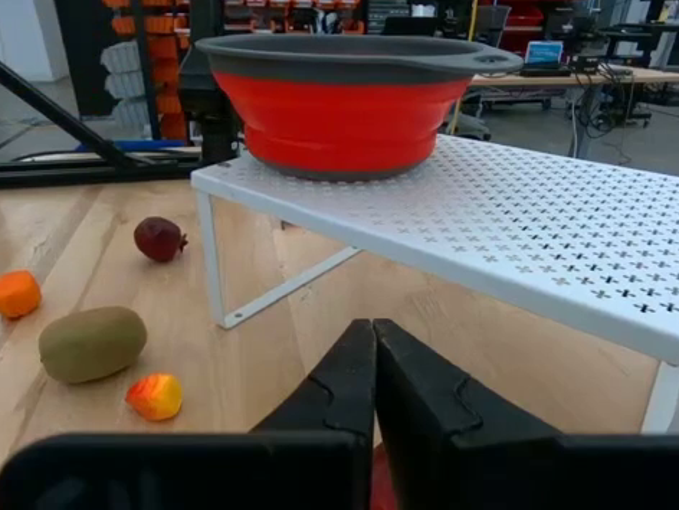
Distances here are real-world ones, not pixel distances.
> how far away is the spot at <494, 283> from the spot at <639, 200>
about 14.4 cm
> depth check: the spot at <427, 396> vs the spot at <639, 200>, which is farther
the spot at <639, 200>
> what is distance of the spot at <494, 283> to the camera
about 20.9 cm
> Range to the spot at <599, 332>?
about 18.8 cm
